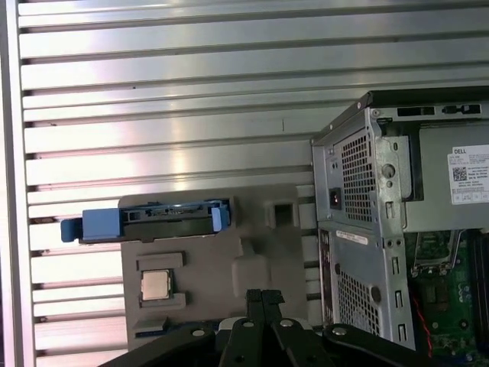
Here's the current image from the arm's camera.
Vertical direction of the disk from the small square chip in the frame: up
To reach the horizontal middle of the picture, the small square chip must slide right.
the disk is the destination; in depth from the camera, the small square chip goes closer
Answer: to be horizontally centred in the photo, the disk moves right.
